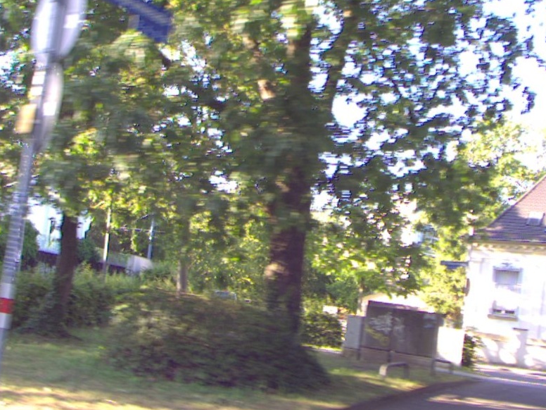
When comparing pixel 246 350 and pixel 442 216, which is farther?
pixel 442 216

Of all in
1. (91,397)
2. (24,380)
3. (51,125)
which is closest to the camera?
(51,125)

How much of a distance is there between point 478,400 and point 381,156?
461 cm

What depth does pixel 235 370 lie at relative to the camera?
9.23 m

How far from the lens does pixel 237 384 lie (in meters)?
9.22

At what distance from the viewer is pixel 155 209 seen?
15.7m

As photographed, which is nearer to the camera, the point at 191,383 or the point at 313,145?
the point at 313,145

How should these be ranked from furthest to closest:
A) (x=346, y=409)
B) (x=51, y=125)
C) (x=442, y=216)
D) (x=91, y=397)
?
(x=442, y=216) → (x=346, y=409) → (x=91, y=397) → (x=51, y=125)

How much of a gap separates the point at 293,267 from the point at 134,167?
16.1ft

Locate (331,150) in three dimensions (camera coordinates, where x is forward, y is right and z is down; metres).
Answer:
(8.68, 0.71, -0.63)

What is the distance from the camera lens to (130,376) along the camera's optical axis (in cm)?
935

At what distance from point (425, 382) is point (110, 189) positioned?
692 cm

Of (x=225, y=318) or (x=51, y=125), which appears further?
(x=225, y=318)

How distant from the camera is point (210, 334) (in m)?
9.33

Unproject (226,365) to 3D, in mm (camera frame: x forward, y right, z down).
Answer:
(9167, -622, 2075)

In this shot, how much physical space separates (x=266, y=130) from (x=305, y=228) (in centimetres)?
282

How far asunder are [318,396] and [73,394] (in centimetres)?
344

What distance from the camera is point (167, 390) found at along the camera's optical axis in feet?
28.1

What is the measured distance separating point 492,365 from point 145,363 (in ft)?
69.4

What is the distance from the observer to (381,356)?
1819 centimetres

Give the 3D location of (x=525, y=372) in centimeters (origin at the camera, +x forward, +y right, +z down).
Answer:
(2596, 955, 608)

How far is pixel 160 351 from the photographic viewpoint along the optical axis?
31.8 feet

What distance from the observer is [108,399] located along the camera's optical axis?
24.5 feet
